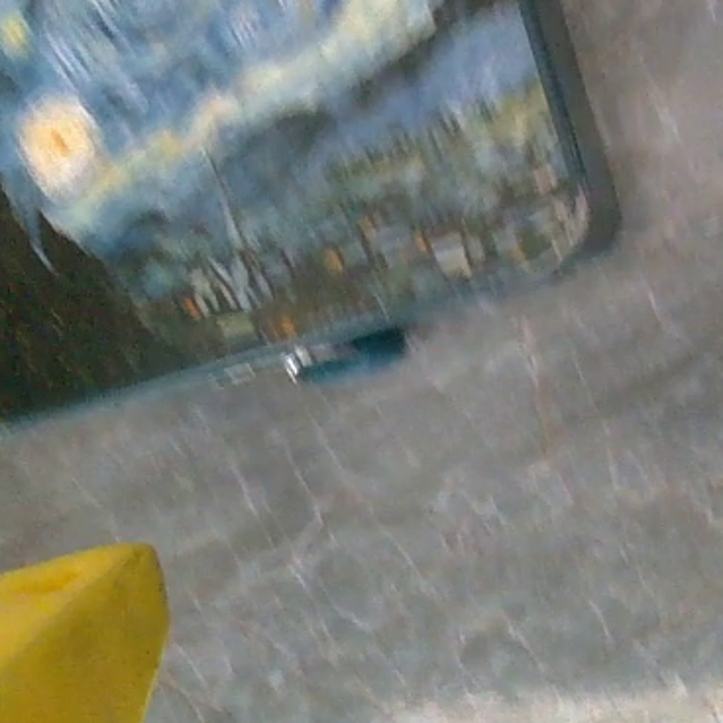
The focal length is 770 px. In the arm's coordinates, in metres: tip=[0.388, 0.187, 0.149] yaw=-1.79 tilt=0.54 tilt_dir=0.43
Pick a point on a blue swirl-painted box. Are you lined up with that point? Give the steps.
Blue swirl-painted box: at (226, 105)
Where the gripper would land: (625, 406)
Gap right in the picture ~ -0.073 m
Gap up in the picture ~ 0.073 m
Picture right, in the arm's axes = (cos(yaw), sin(yaw)) = (cos(-1.79), sin(-1.79)) = (-0.217, -0.976)
Picture up, in the arm's axes = (-sin(yaw), cos(yaw)) = (0.976, -0.217)
Move = gap right * picture right + gap up * picture up = -0.073 * (-0.217, -0.976) + 0.073 * (0.976, -0.217) = (0.087, 0.055) m
New position = tip + move = (0.388, 0.187) + (0.087, 0.055) = (0.475, 0.242) m
Distance to move = sqrt(0.087**2 + 0.055**2) = 0.103 m
Lined up (within 0.02 m)? 0.103 >= 0.02, so no
